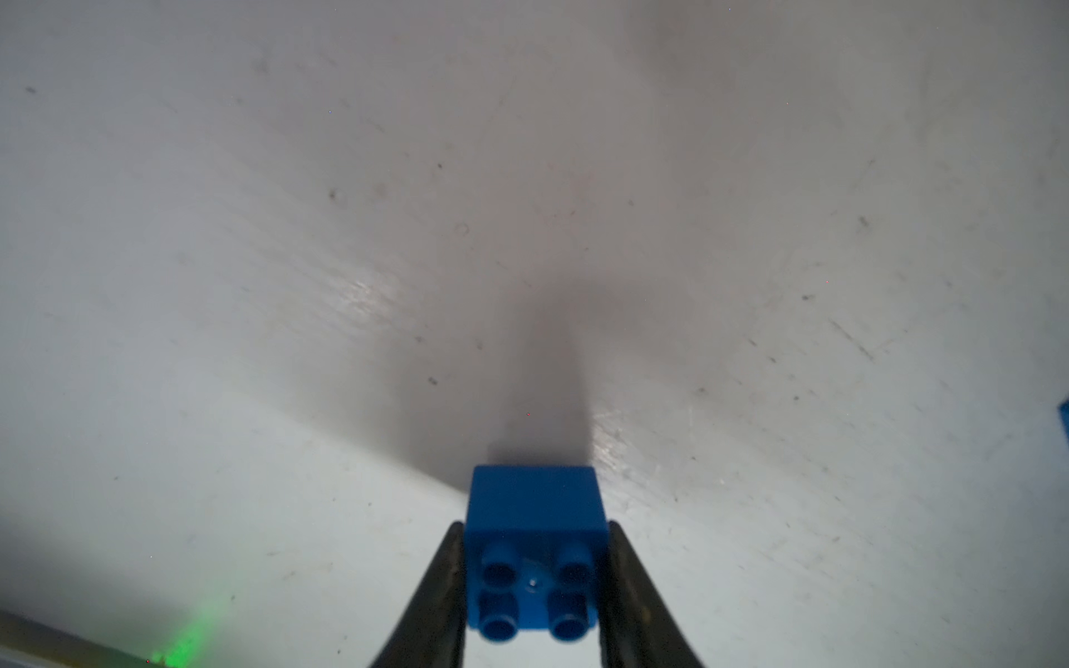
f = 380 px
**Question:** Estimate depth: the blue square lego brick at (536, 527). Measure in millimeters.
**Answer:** Close to 80 millimeters.

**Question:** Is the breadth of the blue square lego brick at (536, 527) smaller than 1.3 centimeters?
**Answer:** No.

